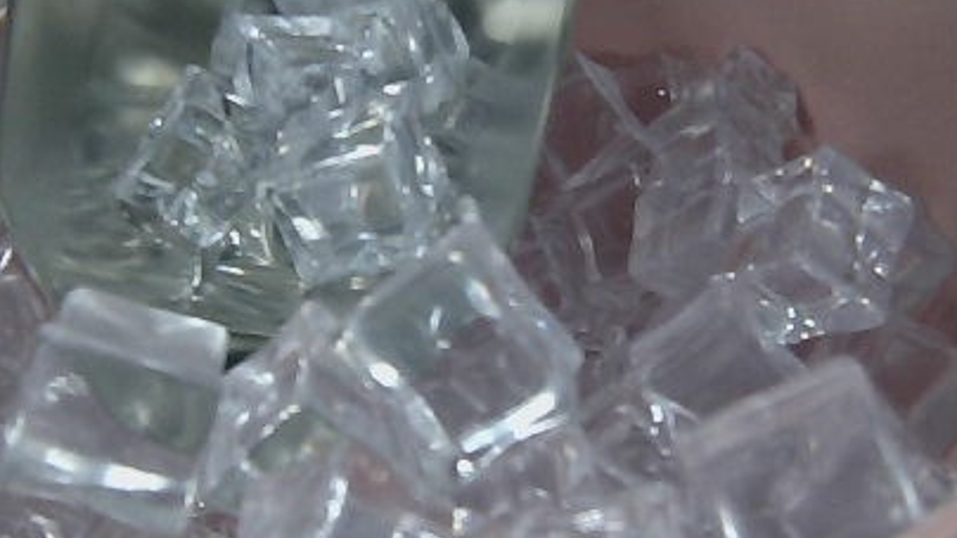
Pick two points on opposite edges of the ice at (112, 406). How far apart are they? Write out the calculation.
True size ≈ 2.8 cm
Edges: (22, 381), (206, 433)
Size in pixels = √((206 - 22)² + (433 - 381)²) = 191 px
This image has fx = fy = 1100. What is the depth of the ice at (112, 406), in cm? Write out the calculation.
Depth = focal length · true size / size in pixels = 1100 · 2.8 / 191 = 16.1 cm
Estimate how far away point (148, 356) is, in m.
0.16
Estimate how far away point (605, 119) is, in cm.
22.6
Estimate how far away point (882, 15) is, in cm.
21.4
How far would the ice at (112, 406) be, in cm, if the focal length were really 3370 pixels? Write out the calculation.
Depth = focal length · true size / size in pixels = 3370 · 2.8 / 191 = 49.4 cm
